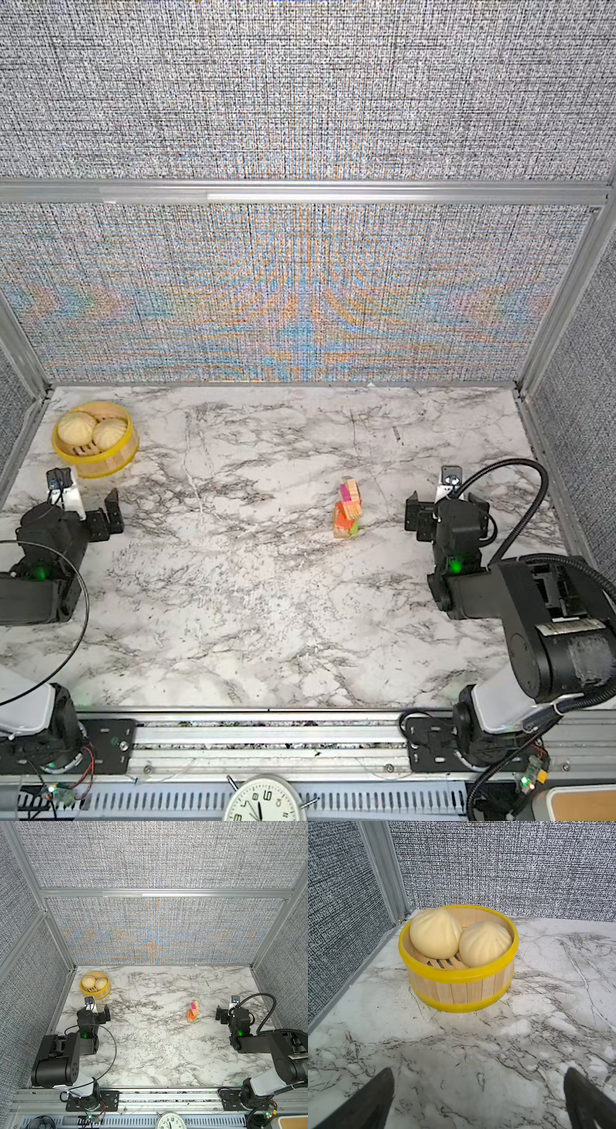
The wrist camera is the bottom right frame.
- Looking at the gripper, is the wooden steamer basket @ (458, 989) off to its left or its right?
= left
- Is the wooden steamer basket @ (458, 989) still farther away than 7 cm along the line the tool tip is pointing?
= Yes
